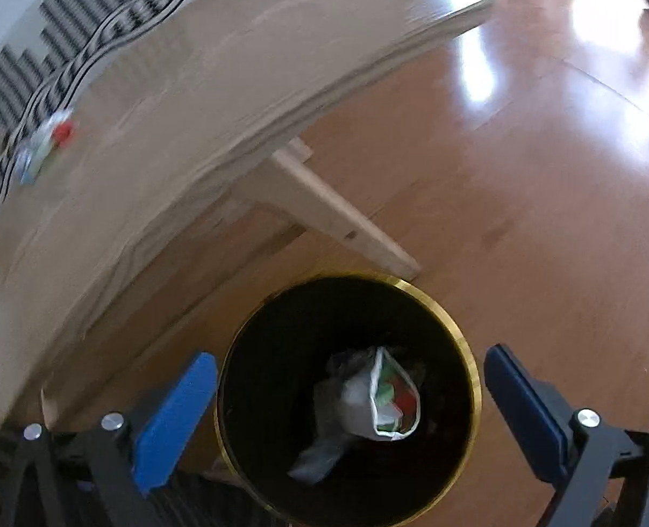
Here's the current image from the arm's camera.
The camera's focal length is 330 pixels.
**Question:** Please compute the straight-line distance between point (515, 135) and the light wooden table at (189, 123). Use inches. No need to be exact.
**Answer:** 28 inches

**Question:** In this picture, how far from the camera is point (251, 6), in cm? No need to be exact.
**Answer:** 26 centimetres

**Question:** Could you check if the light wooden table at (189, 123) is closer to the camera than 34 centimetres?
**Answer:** yep

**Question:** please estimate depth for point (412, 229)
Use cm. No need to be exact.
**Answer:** 62 centimetres

